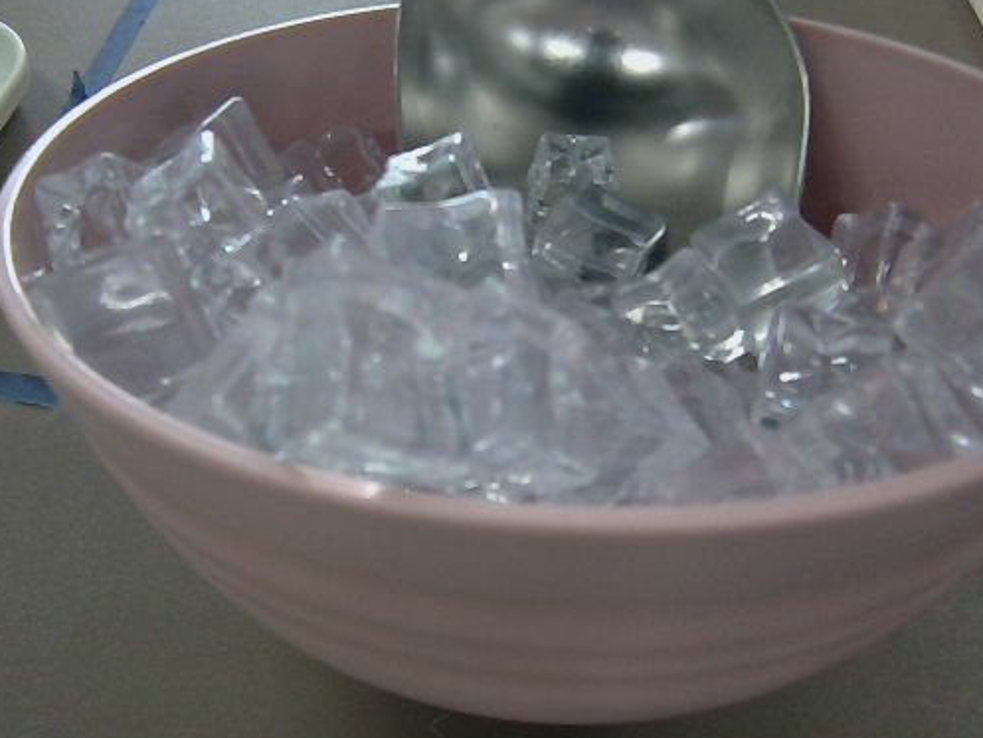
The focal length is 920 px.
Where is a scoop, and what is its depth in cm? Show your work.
Position in the image: (604, 52)
Opposite edges: (396, 80), (807, 80)
Apparent span = 807 - 396 = 411 px
Actual span ≈ 9.5 cm
Distance = focal length × actual span / apparent span = 920 × 9.5 / 411 = 21.3 cm
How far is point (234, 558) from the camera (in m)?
0.132
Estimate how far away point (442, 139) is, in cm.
20.3
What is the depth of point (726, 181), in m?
0.213
